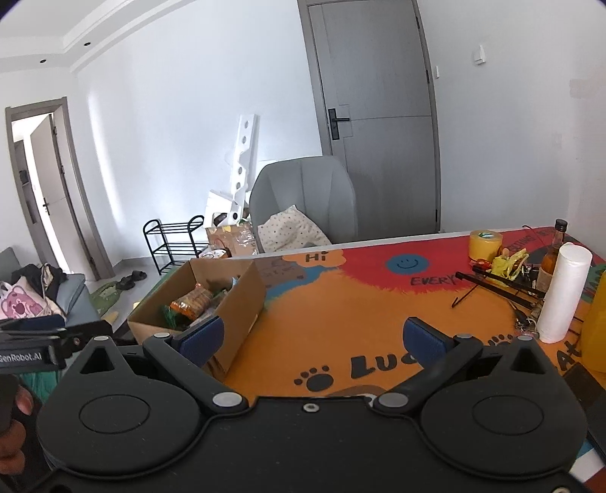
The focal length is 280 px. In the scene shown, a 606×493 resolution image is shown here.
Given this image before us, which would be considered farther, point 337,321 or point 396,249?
point 396,249

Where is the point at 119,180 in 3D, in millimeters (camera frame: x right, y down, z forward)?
(-1895, -688, 2270)

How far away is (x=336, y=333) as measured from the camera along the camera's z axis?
442 mm

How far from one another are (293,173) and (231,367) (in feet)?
3.318

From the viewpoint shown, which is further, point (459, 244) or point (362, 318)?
point (459, 244)

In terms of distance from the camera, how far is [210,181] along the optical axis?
7.144ft

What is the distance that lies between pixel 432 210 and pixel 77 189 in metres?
3.357

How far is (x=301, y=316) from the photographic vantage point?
0.496m

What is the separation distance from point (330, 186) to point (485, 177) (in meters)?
0.804

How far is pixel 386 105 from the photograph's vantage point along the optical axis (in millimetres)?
1803

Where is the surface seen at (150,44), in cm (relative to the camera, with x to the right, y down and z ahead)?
(-140.4, -179.7, 167.4)

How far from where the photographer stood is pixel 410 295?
0.494 metres

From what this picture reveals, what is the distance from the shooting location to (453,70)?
125.9 centimetres

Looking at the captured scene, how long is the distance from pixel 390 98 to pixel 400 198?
2.549 feet

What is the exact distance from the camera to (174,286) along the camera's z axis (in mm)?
483

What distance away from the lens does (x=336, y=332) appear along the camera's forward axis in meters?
0.442

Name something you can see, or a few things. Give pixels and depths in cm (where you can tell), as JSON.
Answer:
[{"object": "white paper roll", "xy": [563, 292]}, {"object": "orange mat", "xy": [341, 315], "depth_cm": 48.1}, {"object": "snack packets", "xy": [191, 300], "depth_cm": 44.0}, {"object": "box", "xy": [242, 300], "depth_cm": 44.1}, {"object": "bottle", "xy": [555, 248]}, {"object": "yellow tape roll", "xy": [485, 245], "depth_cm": 52.3}]

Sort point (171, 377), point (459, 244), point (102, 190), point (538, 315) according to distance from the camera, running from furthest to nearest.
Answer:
point (102, 190)
point (459, 244)
point (538, 315)
point (171, 377)
